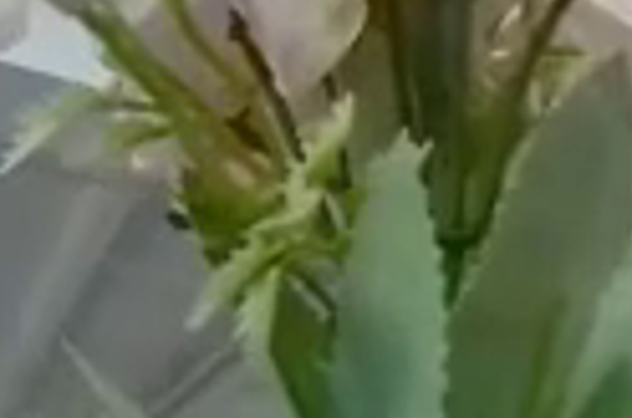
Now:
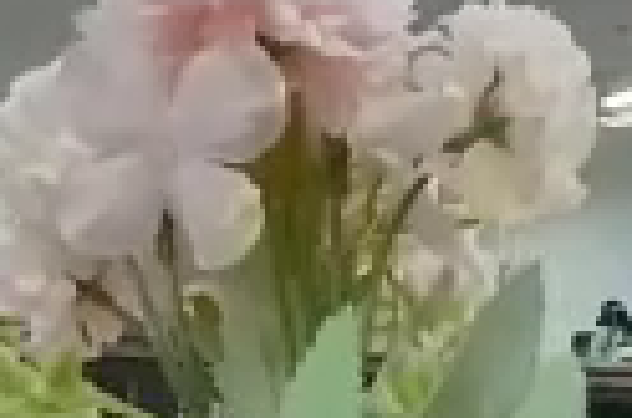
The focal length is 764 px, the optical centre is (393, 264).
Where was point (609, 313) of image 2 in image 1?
out of view
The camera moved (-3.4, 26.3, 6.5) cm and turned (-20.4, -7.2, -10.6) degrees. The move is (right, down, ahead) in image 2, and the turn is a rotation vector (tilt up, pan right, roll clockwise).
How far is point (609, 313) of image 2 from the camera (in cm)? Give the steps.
Match in image 1: out of view, so can't triangulate
Depth ≈ 616.1 cm
